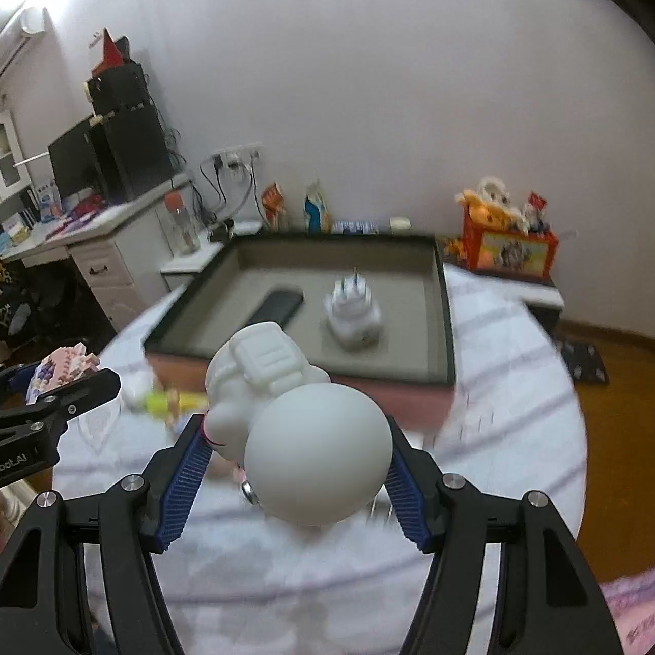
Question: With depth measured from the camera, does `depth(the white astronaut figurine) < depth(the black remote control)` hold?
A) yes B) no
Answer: A

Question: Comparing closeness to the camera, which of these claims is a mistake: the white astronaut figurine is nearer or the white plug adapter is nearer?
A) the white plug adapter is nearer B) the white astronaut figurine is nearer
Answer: A

